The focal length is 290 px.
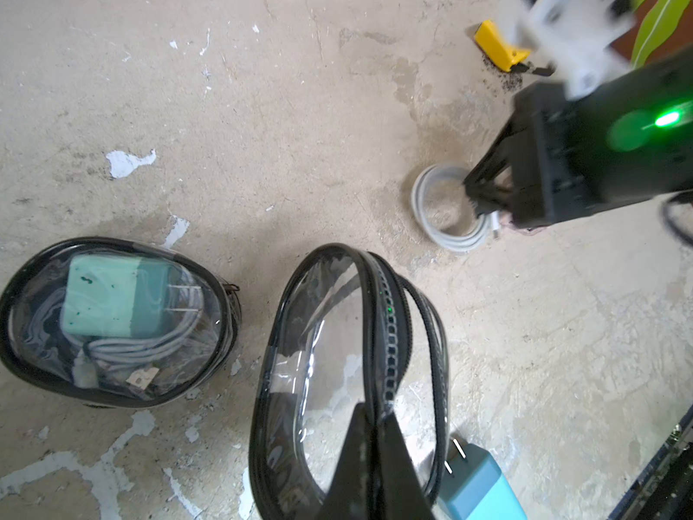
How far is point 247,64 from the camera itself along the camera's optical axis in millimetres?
265

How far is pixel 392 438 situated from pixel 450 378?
0.159 metres

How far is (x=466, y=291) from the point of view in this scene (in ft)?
0.781

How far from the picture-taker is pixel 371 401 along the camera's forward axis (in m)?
0.083

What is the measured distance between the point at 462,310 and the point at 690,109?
16.6cm

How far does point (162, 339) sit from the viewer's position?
7.02 inches

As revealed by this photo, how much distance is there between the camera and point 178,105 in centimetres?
24.2

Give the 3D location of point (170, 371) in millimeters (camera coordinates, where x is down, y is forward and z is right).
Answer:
(61, 180, -102)

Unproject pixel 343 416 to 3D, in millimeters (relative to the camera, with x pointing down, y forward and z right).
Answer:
(87, 175, -1)

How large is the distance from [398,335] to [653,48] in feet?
1.825

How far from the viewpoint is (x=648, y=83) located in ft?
0.364

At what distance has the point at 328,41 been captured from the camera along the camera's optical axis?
0.290 m

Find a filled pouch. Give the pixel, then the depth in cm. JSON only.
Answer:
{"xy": [116, 323], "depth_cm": 16.7}

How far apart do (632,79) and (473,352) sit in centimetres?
18.0

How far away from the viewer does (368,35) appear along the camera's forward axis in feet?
0.994

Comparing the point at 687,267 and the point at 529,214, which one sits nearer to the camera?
the point at 529,214

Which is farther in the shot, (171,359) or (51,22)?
(51,22)

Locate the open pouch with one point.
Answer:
[318,360]

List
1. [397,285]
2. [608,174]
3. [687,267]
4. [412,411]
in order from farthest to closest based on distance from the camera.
[687,267], [412,411], [608,174], [397,285]
